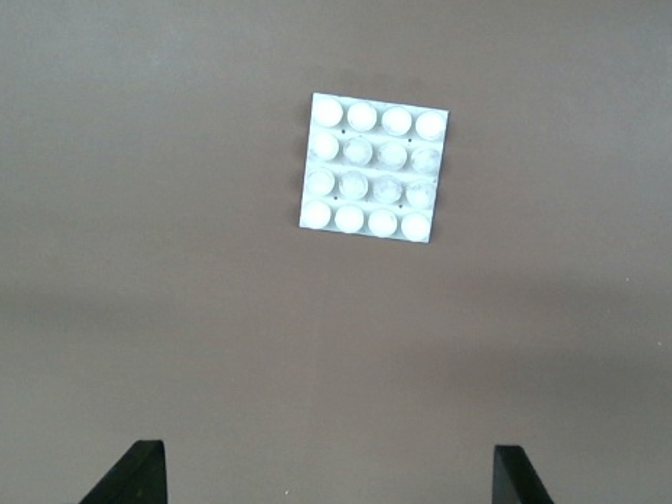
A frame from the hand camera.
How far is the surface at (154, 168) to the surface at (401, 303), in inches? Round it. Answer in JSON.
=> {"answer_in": 11}
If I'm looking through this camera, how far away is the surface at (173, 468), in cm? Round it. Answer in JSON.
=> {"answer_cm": 62}
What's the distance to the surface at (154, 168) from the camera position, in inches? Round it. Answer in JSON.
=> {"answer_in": 22}
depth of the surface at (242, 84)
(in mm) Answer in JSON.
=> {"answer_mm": 533}
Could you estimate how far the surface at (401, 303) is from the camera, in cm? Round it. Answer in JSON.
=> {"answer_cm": 57}
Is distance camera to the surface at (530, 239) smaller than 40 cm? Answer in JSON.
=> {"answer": false}
